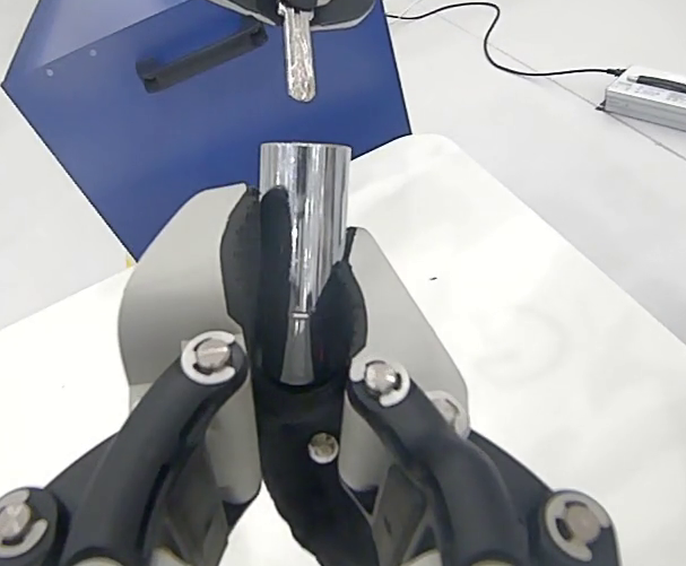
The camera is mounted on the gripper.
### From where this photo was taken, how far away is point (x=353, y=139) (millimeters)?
676 millimeters

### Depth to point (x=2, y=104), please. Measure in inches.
108.9 inches

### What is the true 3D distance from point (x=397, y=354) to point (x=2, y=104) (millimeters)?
3417 millimeters

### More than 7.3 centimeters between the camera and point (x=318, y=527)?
Yep

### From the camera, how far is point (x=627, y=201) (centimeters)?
126.5 centimeters

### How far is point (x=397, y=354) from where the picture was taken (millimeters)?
99 millimeters

